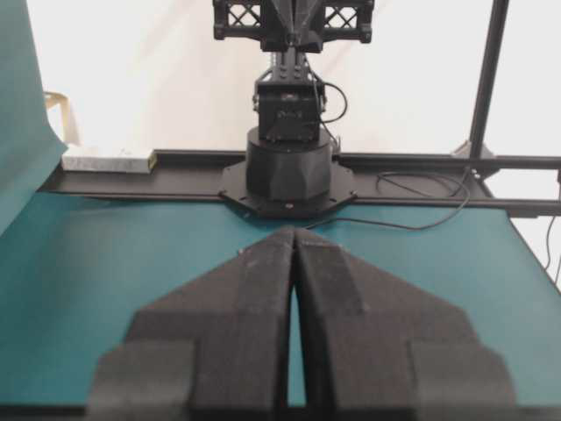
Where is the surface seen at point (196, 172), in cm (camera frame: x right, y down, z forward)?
(-12.1, -5.7, 89.7)

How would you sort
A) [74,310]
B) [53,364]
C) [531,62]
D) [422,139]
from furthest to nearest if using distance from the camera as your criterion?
[422,139] > [531,62] > [74,310] > [53,364]

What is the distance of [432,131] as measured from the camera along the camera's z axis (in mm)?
1342

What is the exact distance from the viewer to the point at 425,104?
4.291 ft

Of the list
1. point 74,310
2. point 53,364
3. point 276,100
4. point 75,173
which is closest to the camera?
point 53,364

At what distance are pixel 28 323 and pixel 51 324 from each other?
2.5 centimetres

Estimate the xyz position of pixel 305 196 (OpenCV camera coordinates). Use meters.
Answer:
(0.047, -0.016, 0.783)

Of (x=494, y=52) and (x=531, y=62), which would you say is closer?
(x=494, y=52)

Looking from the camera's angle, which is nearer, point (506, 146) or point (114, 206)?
point (114, 206)

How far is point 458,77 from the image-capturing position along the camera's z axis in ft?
4.173

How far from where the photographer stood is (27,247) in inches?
27.30

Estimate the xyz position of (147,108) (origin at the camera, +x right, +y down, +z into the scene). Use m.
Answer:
(-0.304, -0.244, 1.364)

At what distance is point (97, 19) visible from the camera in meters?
1.266

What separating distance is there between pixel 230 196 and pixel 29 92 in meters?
0.338

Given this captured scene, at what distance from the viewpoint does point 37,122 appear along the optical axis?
85.5 centimetres

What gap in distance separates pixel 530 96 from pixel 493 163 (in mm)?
421

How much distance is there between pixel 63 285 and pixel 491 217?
0.559 m

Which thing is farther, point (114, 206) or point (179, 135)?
point (179, 135)

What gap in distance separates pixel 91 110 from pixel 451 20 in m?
0.870

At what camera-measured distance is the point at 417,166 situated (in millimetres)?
926

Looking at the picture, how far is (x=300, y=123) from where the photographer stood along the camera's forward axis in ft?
2.477

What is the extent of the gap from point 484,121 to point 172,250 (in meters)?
0.594

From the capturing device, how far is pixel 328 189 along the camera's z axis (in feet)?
2.665
